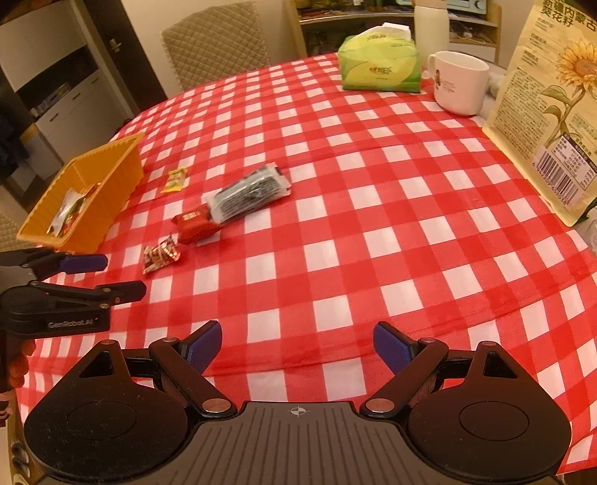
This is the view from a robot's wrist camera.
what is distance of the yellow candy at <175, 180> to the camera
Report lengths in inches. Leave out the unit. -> 13.3
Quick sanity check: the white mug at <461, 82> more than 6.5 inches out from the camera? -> Yep.
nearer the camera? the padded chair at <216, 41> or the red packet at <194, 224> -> red packet
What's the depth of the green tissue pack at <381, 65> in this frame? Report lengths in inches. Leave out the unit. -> 13.5
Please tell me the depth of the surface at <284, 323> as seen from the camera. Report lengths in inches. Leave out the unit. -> 8.4
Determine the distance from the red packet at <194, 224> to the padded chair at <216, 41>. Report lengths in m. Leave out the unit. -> 1.100
